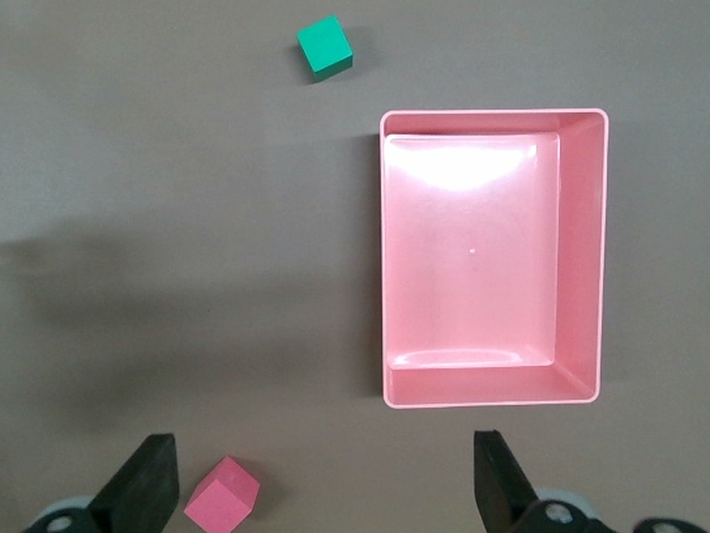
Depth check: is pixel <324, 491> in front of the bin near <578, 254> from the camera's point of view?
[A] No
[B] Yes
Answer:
A
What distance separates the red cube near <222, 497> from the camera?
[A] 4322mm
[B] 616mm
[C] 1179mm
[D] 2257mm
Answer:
B
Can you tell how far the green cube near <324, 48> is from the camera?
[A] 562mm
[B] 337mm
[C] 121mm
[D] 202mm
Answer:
A
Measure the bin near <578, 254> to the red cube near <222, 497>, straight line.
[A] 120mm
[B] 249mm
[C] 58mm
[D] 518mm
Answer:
D
